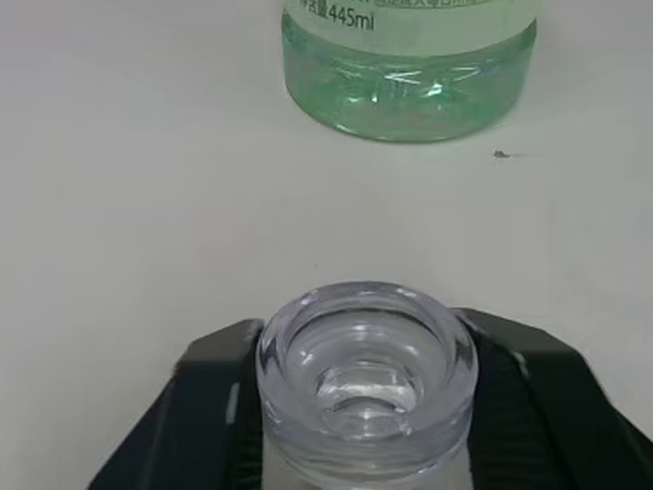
depth at point (x=285, y=341) - 0.09 m
point (x=329, y=59) camera range - 0.16 m
closest to lens, point (x=217, y=275) or point (x=440, y=148) - Point (x=217, y=275)
point (x=190, y=362) depth from viewpoint - 0.08 m
point (x=0, y=419) camera depth - 0.11 m
sensor-to-point (x=13, y=377) distance - 0.11 m
